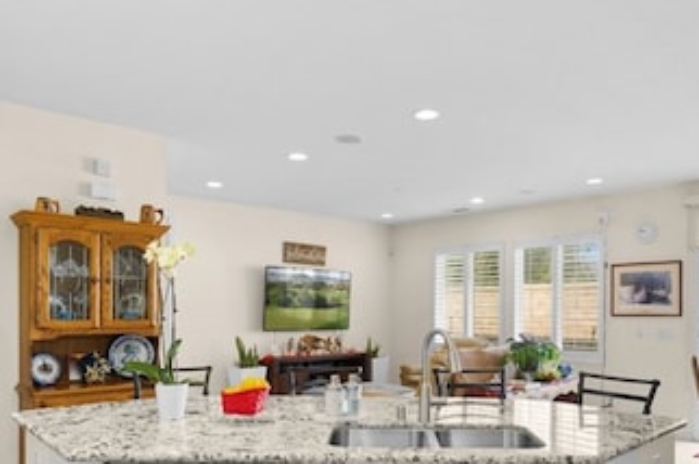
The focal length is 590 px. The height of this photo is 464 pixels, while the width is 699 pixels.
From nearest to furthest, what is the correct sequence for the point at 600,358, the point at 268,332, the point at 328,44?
the point at 328,44, the point at 600,358, the point at 268,332

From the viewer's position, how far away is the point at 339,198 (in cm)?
719

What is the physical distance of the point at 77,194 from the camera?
432 cm

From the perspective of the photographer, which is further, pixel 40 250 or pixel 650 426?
pixel 40 250

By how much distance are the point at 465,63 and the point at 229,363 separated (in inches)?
210

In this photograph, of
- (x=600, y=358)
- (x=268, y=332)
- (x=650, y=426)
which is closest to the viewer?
(x=650, y=426)

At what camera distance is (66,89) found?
12.6 feet

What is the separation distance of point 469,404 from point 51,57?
9.27 feet

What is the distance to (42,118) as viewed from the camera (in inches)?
167

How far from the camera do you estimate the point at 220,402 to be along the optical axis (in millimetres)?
2685

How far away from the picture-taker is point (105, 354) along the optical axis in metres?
4.25

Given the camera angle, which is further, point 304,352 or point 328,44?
point 304,352

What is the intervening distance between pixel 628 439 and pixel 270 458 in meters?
1.21

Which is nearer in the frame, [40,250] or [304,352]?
[40,250]

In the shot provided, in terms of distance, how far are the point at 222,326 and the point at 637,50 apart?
5711mm

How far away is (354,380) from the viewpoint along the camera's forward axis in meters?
2.48

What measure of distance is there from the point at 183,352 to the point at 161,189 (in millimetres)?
2936

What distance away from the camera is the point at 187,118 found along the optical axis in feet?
14.2

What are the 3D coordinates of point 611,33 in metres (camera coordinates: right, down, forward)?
(1.25, -0.92, 2.91)

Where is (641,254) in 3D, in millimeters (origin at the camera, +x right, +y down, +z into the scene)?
(3200, 271, 6335)

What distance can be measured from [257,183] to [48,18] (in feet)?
11.5

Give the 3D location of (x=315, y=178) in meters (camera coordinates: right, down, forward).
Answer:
(-0.32, -0.50, 6.14)

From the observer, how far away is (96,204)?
14.4ft
